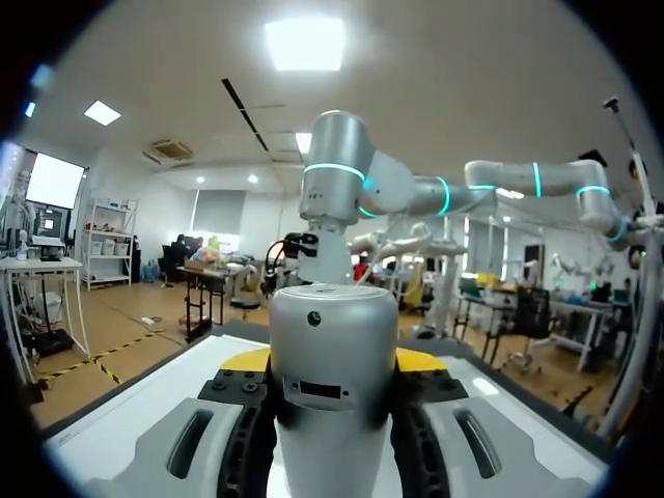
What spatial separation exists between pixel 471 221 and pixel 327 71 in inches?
181.66

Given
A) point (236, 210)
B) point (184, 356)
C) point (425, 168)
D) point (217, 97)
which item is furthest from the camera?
point (236, 210)

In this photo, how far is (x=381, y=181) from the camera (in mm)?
366

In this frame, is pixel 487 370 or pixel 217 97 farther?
pixel 217 97

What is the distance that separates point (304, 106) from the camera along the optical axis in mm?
2056

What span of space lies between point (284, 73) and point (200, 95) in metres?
1.06

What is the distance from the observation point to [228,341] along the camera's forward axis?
1.363 feet

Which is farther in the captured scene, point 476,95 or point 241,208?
point 241,208

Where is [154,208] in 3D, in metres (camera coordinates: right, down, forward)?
(-4.227, -1.126, 3.682)

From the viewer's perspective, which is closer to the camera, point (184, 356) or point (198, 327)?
point (184, 356)

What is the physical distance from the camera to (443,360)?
42.9 cm

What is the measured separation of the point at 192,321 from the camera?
6.182 ft

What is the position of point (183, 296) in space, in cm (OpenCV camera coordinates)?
(-278.3, 71.5, 322.7)

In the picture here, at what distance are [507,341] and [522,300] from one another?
47.64 inches

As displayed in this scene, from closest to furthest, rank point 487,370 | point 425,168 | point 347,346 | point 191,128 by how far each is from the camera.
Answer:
point 347,346
point 487,370
point 191,128
point 425,168

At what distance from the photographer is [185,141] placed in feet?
8.55

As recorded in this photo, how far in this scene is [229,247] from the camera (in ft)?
15.23

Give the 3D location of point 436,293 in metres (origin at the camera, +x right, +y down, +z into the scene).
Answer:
(1.038, 0.382, 2.122)

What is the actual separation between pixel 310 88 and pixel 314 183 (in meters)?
2.17

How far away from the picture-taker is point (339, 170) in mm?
302

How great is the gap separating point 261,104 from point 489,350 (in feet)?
13.39

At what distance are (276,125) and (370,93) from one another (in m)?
1.34

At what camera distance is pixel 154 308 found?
2234 mm
